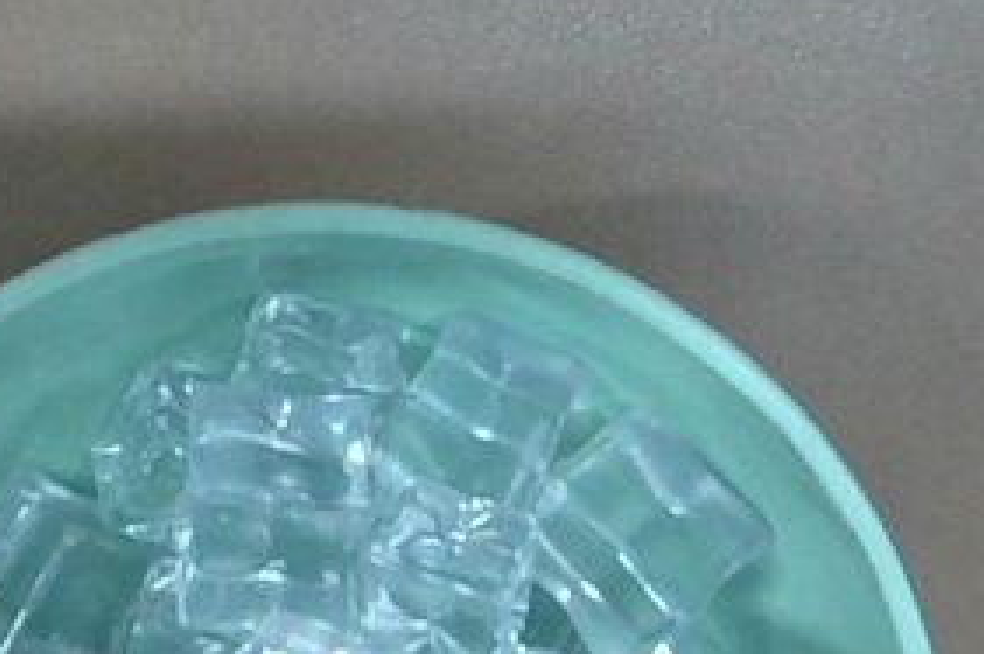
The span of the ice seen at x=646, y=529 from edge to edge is 2.5 centimetres.
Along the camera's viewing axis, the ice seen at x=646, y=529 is 17.0 centimetres out.
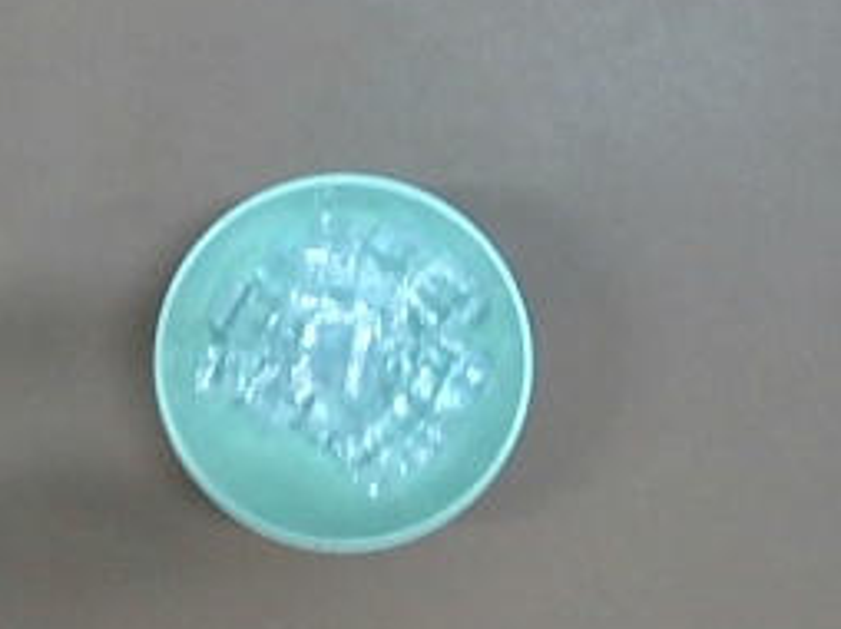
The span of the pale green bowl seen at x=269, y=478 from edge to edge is 13.4 centimetres.
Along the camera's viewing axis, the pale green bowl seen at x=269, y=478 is 47.7 centimetres out.
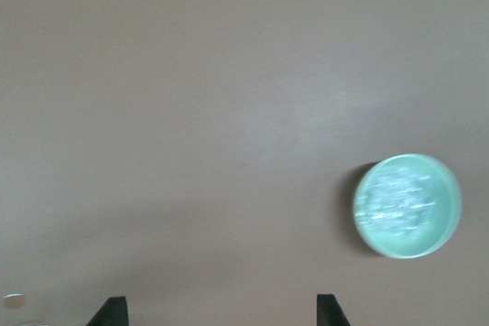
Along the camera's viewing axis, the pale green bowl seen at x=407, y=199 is 48.0 centimetres out.
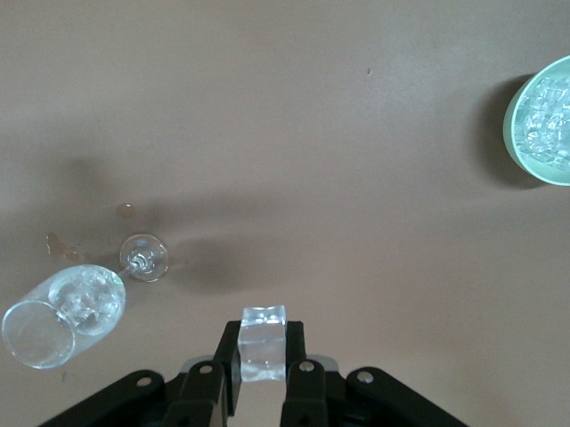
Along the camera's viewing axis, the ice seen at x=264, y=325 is 15.3 centimetres out.
